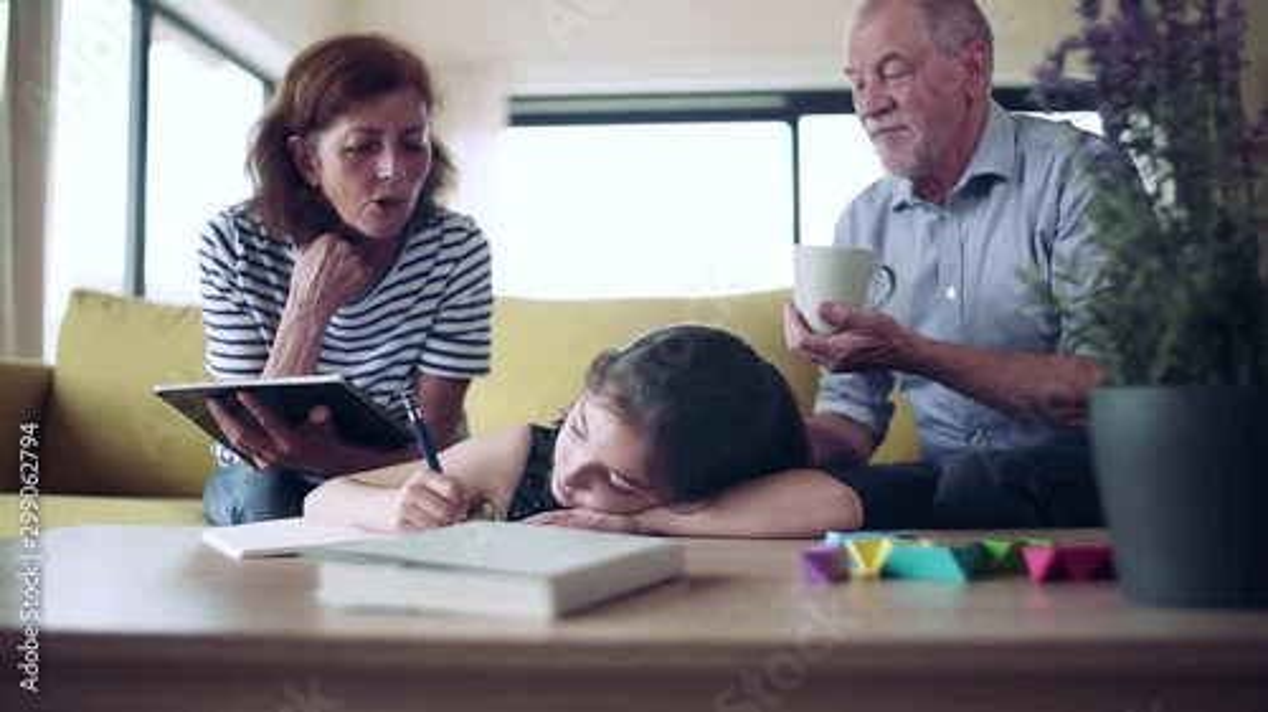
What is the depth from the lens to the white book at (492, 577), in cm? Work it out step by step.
Edges: (306, 551), (677, 577)
Real size across the view ≈ 17.7 cm
Size in pixels = √((677 − 306)² + (577 − 551)²) = 372 px
Focal length ≈ 1160 px
Depth = focal length × real size ÷ size in pixels = 1160 × 17.7 ÷ 372 = 55.2 cm
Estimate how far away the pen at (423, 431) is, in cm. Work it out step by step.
Edges: (405, 389), (436, 473)
Real size across the view ≈ 7.3 cm
Size in pixels = √((436 − 405)² + (473 − 389)²) = 90 px
Depth = focal length × real size ÷ size in pixels = 1160 × 7.3 ÷ 90 = 94.1 cm
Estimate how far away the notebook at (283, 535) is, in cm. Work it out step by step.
Edges: (218, 551), (381, 534)
Real size across the view ≈ 12.1 cm
Size in pixels = √((381 − 218)² + (551 − 534)²) = 164 px
Depth = focal length × real size ÷ size in pixels = 1160 × 12.1 ÷ 164 = 85.6 cm
